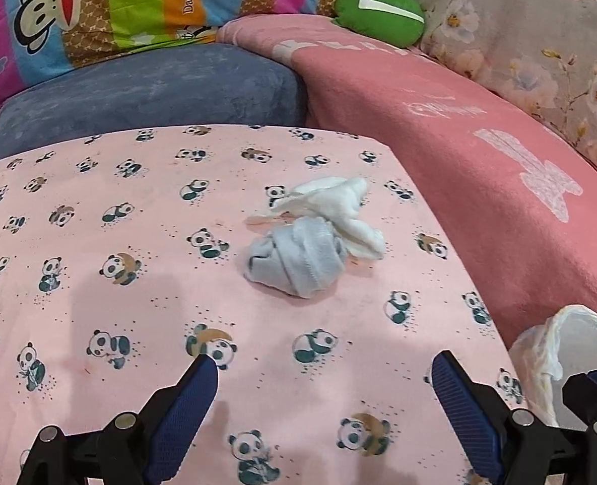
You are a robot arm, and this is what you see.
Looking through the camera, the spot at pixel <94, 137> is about 344 millimetres away.
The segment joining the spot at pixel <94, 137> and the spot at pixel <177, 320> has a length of 317 millimetres.
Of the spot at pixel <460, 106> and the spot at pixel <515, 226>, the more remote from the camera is the spot at pixel <460, 106>.
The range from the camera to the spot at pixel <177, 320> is 198 millimetres.
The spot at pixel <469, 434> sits 70 millimetres from the camera.
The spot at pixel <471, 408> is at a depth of 73 millimetres.
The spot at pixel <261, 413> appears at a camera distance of 166 millimetres.
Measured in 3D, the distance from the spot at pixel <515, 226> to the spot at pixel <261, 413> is 392 millimetres.
